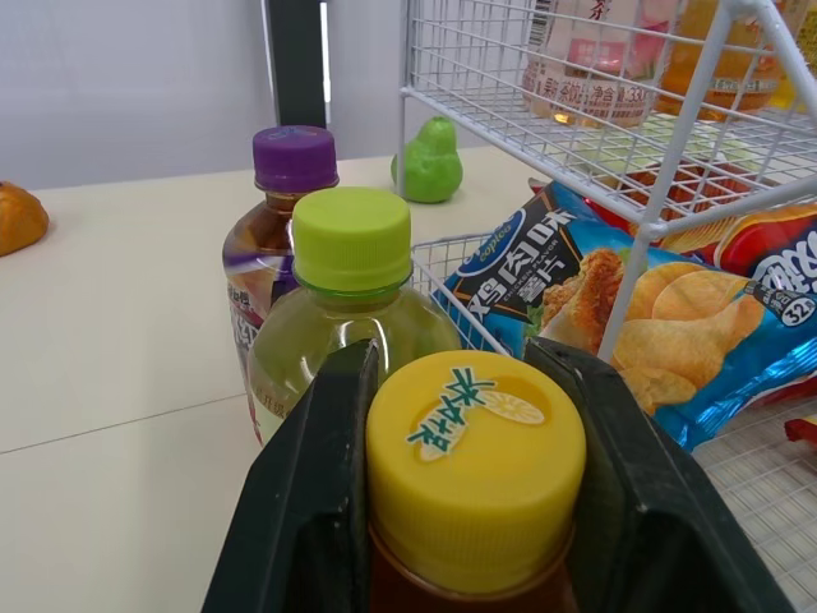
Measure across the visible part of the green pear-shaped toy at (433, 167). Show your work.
Actual size ≈ 8.3 cm
Edges: (432, 202), (435, 118)
Size in the image = sqrt((435 - 432)^2 + (202 - 118)^2) = 84 px
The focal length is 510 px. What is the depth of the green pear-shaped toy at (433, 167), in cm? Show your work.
Depth = focal length * actual size / size in the image = 510 * 8.3 / 84 = 50.4 cm
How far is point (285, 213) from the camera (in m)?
0.185
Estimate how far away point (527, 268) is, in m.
0.248
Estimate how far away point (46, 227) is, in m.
0.441
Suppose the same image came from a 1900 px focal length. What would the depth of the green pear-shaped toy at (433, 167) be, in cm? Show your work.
Depth = focal length * actual size / size in the image = 1900 * 8.3 / 84 = 187.7 cm
